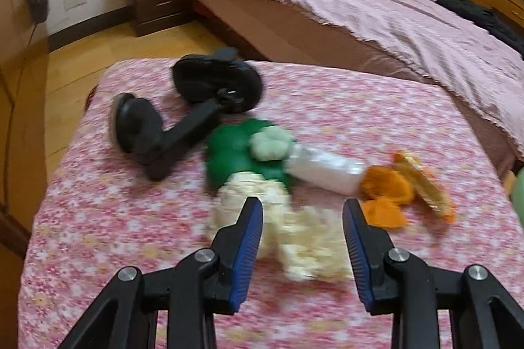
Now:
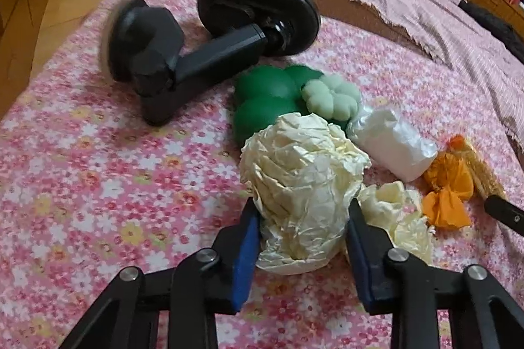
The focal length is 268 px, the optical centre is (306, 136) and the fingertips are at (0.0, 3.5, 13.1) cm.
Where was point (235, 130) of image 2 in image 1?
[209, 177]
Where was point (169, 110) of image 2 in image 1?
[164, 170]
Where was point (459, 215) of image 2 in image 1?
[393, 217]
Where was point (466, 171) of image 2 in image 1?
[402, 179]
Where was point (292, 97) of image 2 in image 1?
[245, 147]
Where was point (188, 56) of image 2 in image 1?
[169, 131]
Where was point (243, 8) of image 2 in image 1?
[204, 83]
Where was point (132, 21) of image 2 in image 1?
[127, 110]
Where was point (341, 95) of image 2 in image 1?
[276, 142]
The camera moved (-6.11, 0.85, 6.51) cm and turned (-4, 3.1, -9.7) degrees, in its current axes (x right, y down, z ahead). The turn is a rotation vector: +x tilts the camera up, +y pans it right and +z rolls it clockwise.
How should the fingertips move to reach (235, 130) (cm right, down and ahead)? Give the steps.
Match in image 1: (209, 177)
Lens distortion: too large to triangulate
Estimated depth ≈ 16.1 cm
Right of the camera = (x - centre x) * depth / focal length = (235 - 306) * 16.1 / 268 = -4.3 cm
Down from the camera = (y - centre y) * depth / focal length = (130 - 136) * 16.1 / 268 = -0.4 cm
Offset = (right, down, depth) - fingertips = (-4.3, -0.4, 16.1) - (0.0, 3.5, 13.1) = (-4.3, -3.9, 3.0) cm
Between the fingers? no
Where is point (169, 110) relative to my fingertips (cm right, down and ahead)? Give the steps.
Match in image 1: (164, 170)
Lens distortion: too large to triangulate
Estimated depth ≈ 14.8 cm
Right of the camera ≈ -8.3 cm
Down from the camera ≈ -1.6 cm
Offset = (right, down, depth) - fingertips = (-8.3, -1.6, 14.8) - (0.0, 3.5, 13.1) = (-8.3, -5.1, 1.7) cm
Between the fingers? no
